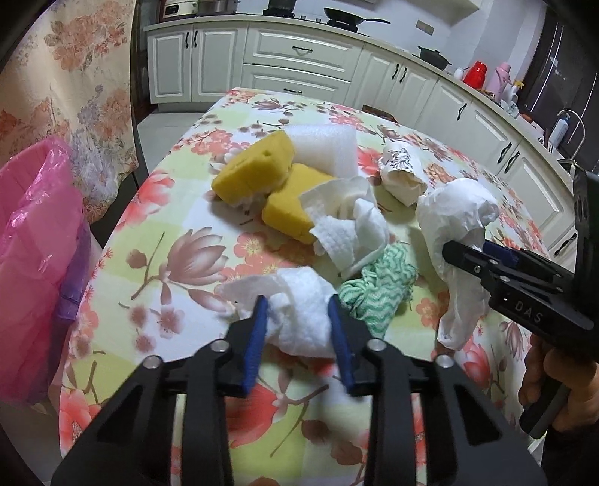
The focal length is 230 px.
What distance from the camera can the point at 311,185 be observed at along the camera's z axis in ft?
0.571

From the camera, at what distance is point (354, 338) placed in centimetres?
8.4

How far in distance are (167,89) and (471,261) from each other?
194.6 centimetres

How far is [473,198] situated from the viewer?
13.7cm

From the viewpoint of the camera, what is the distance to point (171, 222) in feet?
0.553

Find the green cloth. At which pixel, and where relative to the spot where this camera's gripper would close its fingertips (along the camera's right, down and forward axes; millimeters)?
(378, 284), offset (49, -11, 3)

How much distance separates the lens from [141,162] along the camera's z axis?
513mm

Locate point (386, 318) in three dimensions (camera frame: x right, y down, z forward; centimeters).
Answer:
(5.1, 4.2, 12.2)

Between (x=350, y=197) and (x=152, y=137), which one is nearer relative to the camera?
(x=350, y=197)

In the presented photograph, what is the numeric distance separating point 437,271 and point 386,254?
58mm

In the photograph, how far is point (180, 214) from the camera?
6.88 inches

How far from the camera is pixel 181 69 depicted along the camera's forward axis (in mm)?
1100

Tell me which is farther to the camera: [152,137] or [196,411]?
[152,137]

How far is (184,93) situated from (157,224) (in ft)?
5.648

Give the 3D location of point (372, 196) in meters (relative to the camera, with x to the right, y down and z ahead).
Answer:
(0.052, -0.035, 0.154)

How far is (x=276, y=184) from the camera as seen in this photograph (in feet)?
0.520

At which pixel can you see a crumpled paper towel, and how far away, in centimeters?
(303, 314), 10.7 centimeters

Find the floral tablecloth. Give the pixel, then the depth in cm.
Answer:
(180, 209), 17.7 cm

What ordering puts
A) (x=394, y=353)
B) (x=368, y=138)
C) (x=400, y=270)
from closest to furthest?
(x=394, y=353) < (x=400, y=270) < (x=368, y=138)

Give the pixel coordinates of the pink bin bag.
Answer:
(36, 262)

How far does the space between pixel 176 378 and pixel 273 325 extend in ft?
0.187
